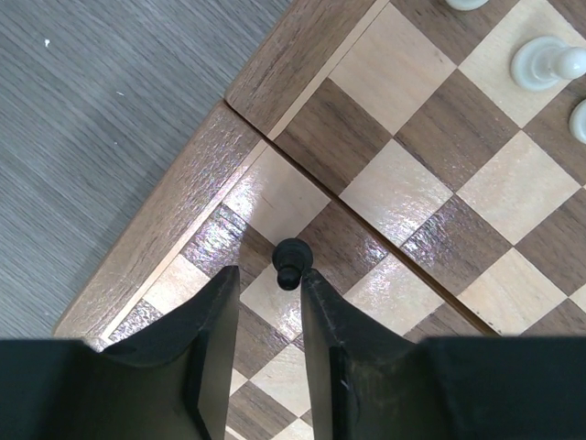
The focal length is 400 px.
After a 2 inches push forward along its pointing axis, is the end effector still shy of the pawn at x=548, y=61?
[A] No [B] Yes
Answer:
A
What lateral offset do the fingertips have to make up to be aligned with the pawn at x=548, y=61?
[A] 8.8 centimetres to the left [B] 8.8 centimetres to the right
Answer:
B
